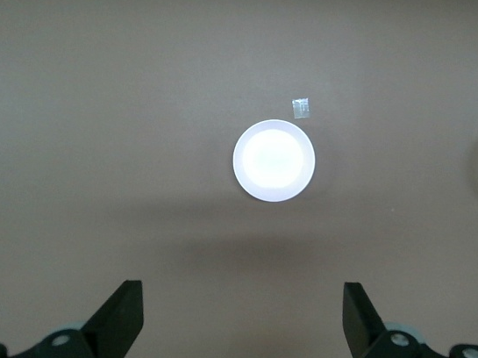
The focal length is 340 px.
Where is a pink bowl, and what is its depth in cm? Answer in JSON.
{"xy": [275, 160], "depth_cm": 53.3}
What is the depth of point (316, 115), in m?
0.532
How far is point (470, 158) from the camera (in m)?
0.543
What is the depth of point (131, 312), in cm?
13.8
